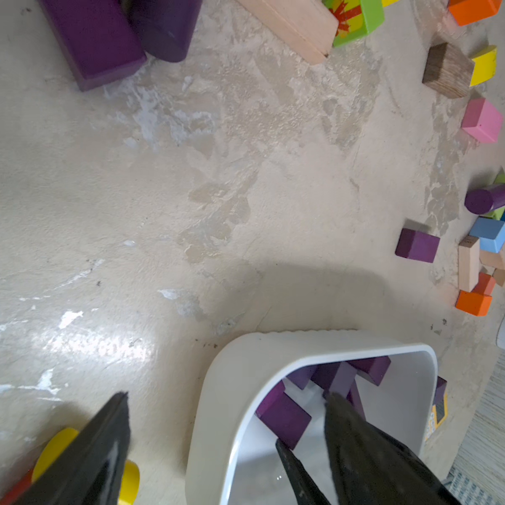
> From the camera's view, can you rule out the purple brick located at (285, 418) being to the left of the cylinder located at (162, 19)?
yes
> If someone meant to list the purple brick located at (285, 418) and the cylinder located at (162, 19) from right to left but mistakenly went left to right, which would they name first, the cylinder located at (162, 19) or the purple brick located at (285, 418)?
the cylinder
> Fill the blank with left or right so the sentence is correct for the camera view: 'The gripper is not to the ___ of the purple bar located at (100, 44).'
left
